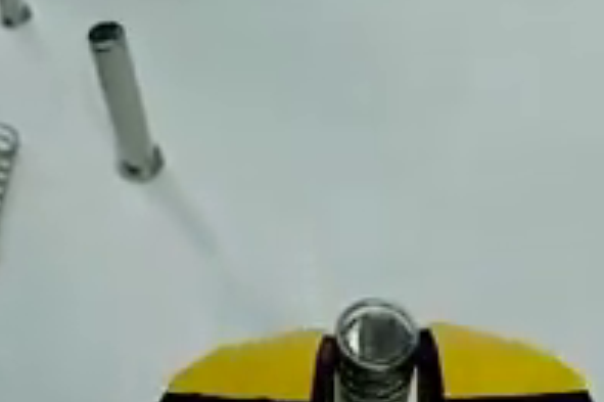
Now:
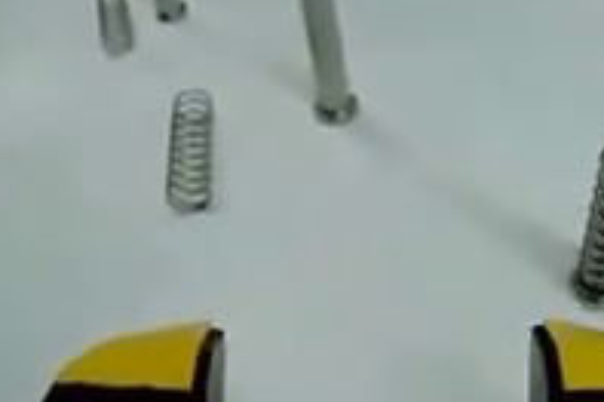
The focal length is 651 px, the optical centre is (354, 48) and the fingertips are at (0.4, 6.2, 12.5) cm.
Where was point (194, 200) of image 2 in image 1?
out of view
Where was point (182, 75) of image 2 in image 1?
[5, 96]
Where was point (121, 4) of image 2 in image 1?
out of view
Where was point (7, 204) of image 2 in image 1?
out of view
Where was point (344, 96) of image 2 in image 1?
[148, 151]
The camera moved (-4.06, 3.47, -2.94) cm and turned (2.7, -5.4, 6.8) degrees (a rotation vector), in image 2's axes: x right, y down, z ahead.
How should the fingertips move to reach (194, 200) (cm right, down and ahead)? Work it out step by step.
Same point in image 1: out of view, so can't triangulate
Depth ≈ 21.4 cm
Right of the camera ≈ -5.5 cm
Down from the camera ≈ 5.2 cm
From the fingertips = (right, down, depth) − fingertips = (-5.5, 5.2, 21.4) − (0.4, 6.2, 12.5) = (-5.9, -1.0, 8.9) cm
Between the fingers? no
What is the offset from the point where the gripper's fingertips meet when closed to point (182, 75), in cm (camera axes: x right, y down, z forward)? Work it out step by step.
Same point in image 1: (5, 96)
Lens distortion: too large to triangulate
Depth ≈ 28.3 cm
Right of the camera ≈ -7.7 cm
Down from the camera ≈ 1.2 cm
From the fingertips = (right, down, depth) − fingertips = (-7.7, 1.2, 28.3) − (0.4, 6.2, 12.5) = (-8.1, -5.0, 15.8) cm
Between the fingers? no
